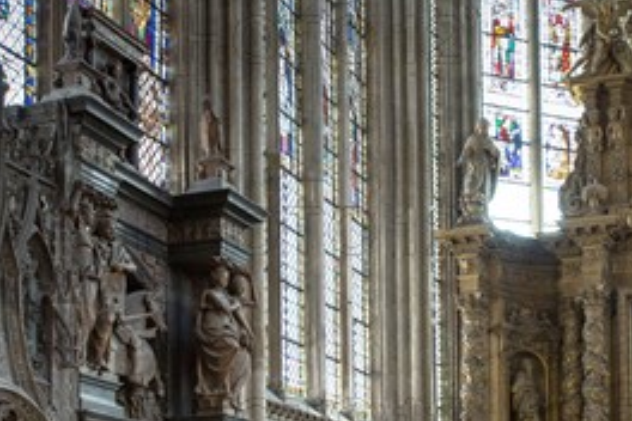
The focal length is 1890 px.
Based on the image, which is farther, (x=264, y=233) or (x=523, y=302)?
(x=523, y=302)

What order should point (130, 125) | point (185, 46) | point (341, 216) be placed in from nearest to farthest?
point (130, 125) → point (185, 46) → point (341, 216)

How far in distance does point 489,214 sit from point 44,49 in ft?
57.5

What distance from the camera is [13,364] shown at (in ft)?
65.4

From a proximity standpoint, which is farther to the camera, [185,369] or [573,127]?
[573,127]

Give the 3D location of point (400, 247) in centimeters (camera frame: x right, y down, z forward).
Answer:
(161, 70, 3563)

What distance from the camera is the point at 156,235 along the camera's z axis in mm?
25083

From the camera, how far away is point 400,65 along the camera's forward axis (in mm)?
36286

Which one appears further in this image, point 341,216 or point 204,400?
point 341,216

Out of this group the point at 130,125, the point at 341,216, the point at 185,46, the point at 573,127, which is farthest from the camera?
the point at 573,127

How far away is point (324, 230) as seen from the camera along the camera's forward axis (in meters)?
32.8

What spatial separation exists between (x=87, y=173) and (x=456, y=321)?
18113 mm

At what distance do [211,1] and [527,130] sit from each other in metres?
15.3

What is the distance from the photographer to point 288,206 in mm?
31906

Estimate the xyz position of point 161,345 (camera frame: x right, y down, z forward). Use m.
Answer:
(-2.03, 1.78, 24.86)

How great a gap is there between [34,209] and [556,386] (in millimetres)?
20638

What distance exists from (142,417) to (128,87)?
4.26 metres

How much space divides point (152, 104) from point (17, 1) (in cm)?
397

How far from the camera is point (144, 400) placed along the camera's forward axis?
79.4 ft

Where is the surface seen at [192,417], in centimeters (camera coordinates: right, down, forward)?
(-162, 272, 2474)

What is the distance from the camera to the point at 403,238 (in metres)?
35.7

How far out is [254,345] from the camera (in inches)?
1060

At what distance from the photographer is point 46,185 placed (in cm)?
2108
